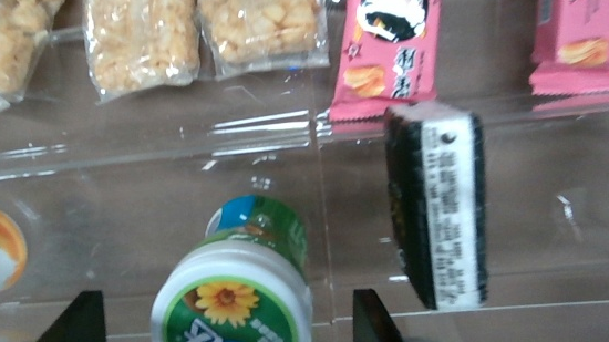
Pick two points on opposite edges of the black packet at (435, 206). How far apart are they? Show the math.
Physical size ≈ 3.9 cm
Opposite edges: (389, 209), (485, 204)
Size in pixels = √((485 − 389)² + (209 − 204)²) = 96 px
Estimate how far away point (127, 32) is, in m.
0.255
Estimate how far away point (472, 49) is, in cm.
27.4
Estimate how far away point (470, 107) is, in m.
0.280
